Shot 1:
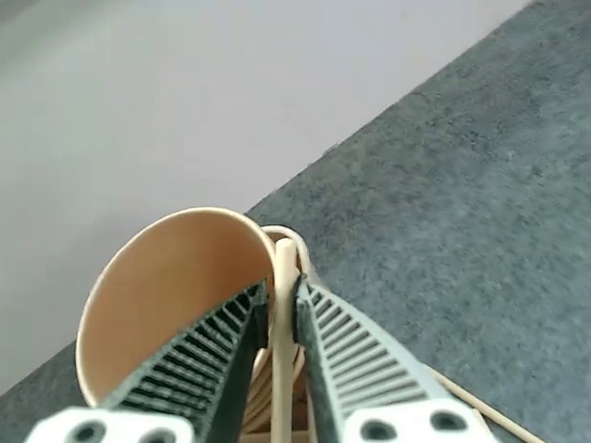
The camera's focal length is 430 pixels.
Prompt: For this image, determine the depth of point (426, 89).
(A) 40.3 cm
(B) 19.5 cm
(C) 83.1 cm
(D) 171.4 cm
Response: A

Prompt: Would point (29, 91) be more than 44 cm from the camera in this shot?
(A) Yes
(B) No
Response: B

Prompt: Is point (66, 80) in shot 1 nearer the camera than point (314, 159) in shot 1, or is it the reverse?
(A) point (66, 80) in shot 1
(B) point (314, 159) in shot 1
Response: A

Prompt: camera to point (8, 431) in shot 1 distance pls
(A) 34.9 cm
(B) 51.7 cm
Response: A

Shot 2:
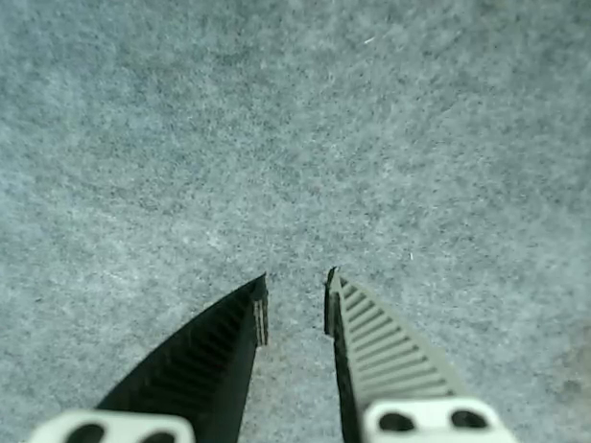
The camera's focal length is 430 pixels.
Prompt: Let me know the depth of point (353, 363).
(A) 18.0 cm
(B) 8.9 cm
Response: B

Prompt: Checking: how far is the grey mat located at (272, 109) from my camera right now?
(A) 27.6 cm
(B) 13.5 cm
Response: B

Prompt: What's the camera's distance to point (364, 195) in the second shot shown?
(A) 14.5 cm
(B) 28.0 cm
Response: A

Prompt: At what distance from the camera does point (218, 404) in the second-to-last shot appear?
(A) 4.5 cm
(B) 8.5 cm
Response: B

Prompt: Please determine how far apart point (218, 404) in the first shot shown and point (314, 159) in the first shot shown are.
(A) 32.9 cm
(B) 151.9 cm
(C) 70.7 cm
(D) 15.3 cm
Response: A

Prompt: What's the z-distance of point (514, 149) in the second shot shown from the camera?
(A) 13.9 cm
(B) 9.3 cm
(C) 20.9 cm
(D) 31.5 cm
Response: A

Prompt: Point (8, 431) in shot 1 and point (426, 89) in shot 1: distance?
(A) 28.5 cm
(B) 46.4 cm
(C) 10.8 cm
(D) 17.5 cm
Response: B

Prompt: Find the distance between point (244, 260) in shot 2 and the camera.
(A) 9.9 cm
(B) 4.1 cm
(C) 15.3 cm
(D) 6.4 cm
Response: C

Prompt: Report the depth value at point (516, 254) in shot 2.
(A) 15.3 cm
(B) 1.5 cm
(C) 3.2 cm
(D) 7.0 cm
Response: A

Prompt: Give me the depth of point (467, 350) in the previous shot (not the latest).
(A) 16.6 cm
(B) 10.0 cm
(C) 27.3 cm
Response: C

